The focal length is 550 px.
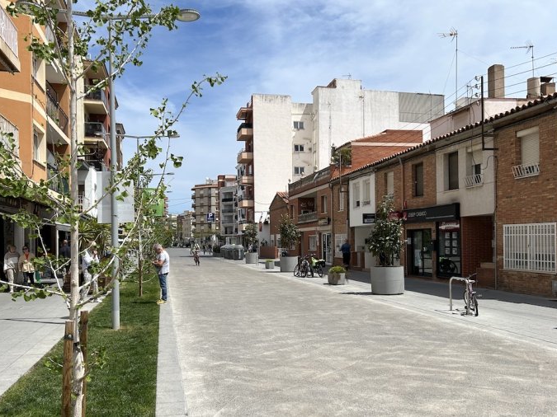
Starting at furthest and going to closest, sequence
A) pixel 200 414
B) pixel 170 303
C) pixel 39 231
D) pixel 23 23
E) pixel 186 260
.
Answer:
pixel 186 260 > pixel 23 23 > pixel 170 303 > pixel 200 414 > pixel 39 231

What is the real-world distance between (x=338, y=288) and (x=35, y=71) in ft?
49.0

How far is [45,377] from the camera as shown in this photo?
6836mm

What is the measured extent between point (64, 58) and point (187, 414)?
141 inches

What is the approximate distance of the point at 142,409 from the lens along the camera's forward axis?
18.0ft

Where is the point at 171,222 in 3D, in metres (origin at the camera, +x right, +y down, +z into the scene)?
(-6.79, 0.86, 34.64)

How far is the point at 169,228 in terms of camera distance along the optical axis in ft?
108

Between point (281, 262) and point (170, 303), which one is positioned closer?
point (170, 303)

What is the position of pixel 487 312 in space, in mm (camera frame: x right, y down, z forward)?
(5044, 2524, 13403)

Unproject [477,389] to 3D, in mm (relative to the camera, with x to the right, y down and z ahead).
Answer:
(2329, 2123, 6494)

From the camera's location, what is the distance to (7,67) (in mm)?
17269

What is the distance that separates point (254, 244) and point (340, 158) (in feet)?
98.9

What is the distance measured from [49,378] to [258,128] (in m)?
64.0

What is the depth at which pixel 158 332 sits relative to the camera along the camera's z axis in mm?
10258

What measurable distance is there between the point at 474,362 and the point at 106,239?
15.4 meters

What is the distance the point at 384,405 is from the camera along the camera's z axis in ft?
19.4

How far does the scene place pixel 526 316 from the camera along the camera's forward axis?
12722mm

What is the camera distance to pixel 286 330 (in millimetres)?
10889

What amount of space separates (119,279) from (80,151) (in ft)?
4.88

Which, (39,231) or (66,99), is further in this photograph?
(66,99)

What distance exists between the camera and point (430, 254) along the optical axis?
24.4 m

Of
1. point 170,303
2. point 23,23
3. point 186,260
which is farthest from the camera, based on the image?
point 186,260
